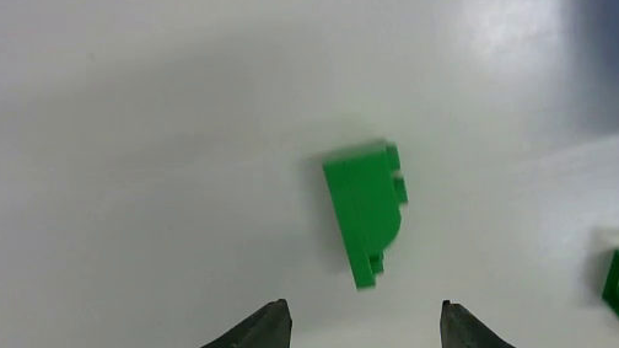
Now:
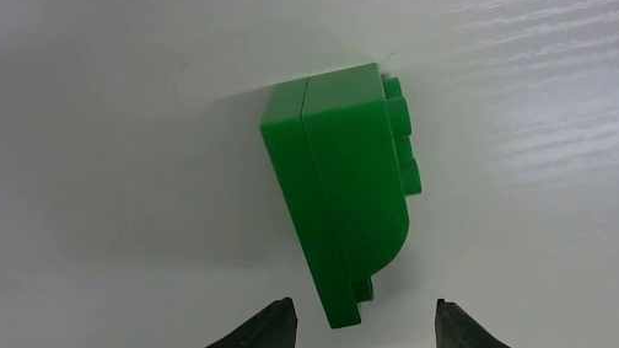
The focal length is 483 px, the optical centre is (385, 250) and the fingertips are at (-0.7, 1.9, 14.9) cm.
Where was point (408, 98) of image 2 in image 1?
[402, 154]
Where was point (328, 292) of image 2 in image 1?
[356, 262]
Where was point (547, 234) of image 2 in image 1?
[498, 238]
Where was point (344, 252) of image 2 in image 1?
[364, 234]
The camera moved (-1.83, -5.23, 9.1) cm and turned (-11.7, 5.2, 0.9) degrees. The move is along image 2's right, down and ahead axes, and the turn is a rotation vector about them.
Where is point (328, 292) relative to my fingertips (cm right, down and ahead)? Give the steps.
In image 1: (356, 262)
Lens distortion: small
Without the rotation = (356, 262) rotated by (11.7, -5.2, -0.9) degrees = (310, 163)
Parallax in y = 163 − 292 = -129 px
Pixels from centre = 163 − 250 = -87 px
Depth = (focal length × move down − pixels from centre × move ahead) / parallax = (483 × (-5.23) − (-87) × 9.1) / (-129) = (-2526.09 − (-791.7)) / (-129) = -1734.39 / (-129) = 13.4 cm
Right of the camera = (x − centre x) × depth / focal length = (328 − 385) × 13.4 / 483 = -1.6 cm
Down from the camera = (y − centre y) × depth / focal length = (292 − 250) × 13.4 / 483 = 1.2 cm
Offset = (right, down, depth) − fingertips = (-1.6, 1.2, 13.4) − (-0.7, 1.9, 14.9) = (-0.9, -0.7, -1.5) cm
Between the fingers? maybe
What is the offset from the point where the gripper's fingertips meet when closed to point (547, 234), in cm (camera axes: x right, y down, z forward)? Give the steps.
In image 1: (498, 238)
Lens distortion: small
Without the rotation = (498, 238) rotated by (11.7, -5.2, -0.9) degrees = (454, 137)
Parallax in y = 137 − 234 = -97 px
Pixels from centre = 137 − 250 = -113 px
Depth = (focal length × move down − pixels from centre × move ahead) / parallax = (483 × (-5.23) − (-113) × 9.1) / (-97) = (-2526.09 − (-1028.3)) / (-97) = -1497.79 / (-97) = 15.4 cm
Right of the camera = (x − centre x) × depth / focal length = (547 − 385) × 15.4 / 483 = 5.2 cm
Down from the camera = (y − centre y) × depth / focal length = (234 − 250) × 15.4 / 483 = -0.5 cm
Offset = (right, down, depth) − fingertips = (5.2, -0.5, 15.4) − (-0.7, 1.9, 14.9) = (5.9, -2.4, 0.5) cm
Between the fingers? no
